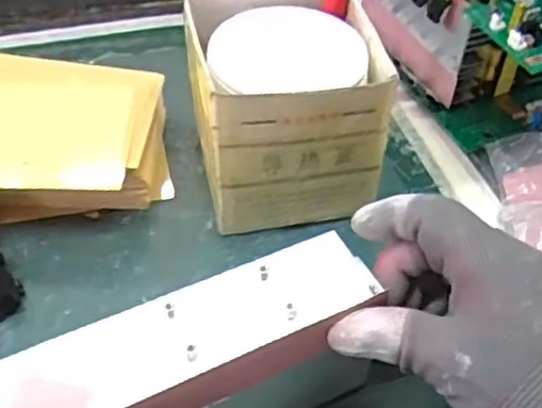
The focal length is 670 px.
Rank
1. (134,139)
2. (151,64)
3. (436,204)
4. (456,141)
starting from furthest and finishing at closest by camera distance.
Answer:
(151,64), (456,141), (134,139), (436,204)

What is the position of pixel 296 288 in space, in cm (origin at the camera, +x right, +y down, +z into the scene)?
(1.2, 3.8, 30.3)

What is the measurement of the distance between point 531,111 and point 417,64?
94mm

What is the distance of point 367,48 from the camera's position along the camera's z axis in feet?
1.31

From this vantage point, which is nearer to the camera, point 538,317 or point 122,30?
point 538,317

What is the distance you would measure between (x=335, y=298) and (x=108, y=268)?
0.559 feet

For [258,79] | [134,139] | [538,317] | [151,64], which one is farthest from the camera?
[151,64]

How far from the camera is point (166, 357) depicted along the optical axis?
283 mm

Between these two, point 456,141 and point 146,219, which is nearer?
point 146,219

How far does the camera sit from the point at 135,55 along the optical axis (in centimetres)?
55.9

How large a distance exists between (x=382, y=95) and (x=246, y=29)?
0.10m

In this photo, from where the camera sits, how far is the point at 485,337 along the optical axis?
26.4cm

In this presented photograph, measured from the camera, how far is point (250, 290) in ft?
0.99

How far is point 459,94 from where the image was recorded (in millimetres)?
517

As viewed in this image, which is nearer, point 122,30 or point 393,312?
point 393,312

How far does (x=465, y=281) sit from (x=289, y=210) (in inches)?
6.59

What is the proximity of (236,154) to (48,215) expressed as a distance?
0.456 ft

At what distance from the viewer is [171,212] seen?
445 millimetres

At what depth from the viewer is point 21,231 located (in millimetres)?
427

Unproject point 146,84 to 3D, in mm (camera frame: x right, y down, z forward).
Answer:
(-87, -83, 474)

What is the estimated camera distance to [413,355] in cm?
28.1

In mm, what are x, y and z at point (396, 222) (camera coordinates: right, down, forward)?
(56, 8, 299)

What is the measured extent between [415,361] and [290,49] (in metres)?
0.21
